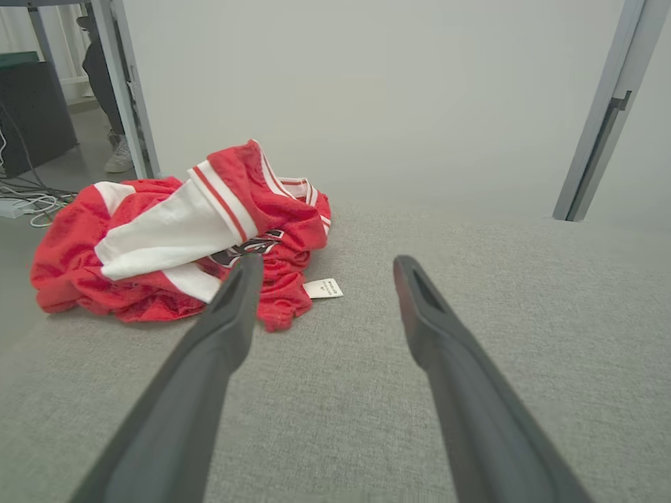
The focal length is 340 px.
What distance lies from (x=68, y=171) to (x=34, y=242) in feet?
2.289

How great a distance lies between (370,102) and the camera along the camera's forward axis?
70.1 cm

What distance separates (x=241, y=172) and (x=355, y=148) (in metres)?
0.555

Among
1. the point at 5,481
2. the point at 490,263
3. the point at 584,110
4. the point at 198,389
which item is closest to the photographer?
the point at 198,389

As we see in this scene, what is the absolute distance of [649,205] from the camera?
0.658m

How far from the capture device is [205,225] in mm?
245

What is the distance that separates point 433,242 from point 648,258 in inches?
9.20

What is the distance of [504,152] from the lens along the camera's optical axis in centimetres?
68.4

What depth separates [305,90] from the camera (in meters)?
0.724

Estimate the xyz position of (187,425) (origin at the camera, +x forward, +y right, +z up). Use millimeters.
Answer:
(61, -26, -31)

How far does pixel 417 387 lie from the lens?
226 mm

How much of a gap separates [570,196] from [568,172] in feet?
0.182

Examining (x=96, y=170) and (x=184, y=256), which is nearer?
(x=184, y=256)

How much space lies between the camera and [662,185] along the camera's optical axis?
63.4cm

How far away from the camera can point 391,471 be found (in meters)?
0.188

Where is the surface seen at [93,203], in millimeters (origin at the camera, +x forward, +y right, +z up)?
(315, -226, 45)

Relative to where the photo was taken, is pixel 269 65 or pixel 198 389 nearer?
pixel 198 389

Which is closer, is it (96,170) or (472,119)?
(472,119)

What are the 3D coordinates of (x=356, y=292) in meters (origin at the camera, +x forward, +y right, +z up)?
(0.304, 0.018, -0.037)

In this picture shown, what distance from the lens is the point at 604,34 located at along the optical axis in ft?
1.781

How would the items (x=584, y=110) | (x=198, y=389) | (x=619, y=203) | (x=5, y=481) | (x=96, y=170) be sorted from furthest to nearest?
(x=96, y=170)
(x=619, y=203)
(x=584, y=110)
(x=5, y=481)
(x=198, y=389)

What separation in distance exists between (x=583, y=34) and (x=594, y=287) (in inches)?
20.12

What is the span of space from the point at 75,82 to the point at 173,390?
403.2cm
